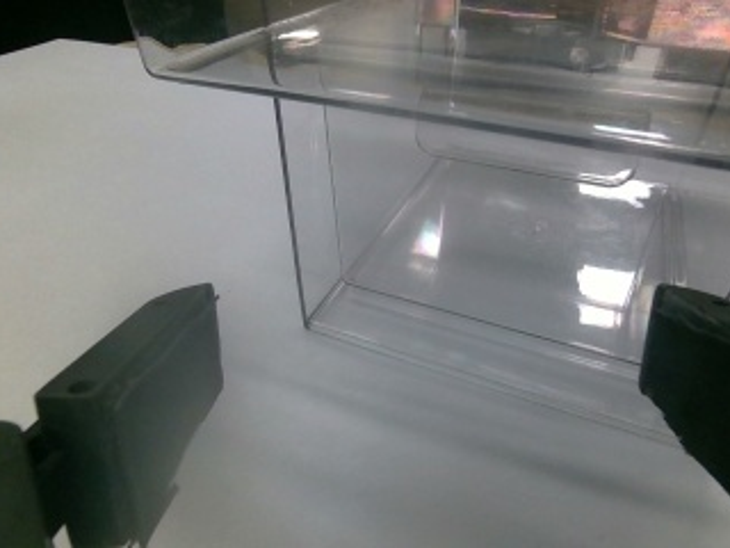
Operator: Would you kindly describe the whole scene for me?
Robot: A clear, see-through plastic container stands on a plain white surface, with bright reflections shining on it. Two dark gripper fingers reach in from the left and right edges, and the background at the top left is very dark.
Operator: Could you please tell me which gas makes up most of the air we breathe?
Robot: Nitrogen
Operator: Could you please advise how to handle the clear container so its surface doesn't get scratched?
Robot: Grip it gently, without dragging it.
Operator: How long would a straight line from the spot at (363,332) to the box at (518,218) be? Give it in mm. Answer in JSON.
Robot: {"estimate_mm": 117}
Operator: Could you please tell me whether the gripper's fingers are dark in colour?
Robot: Yes, the gripper's fingers are dark.
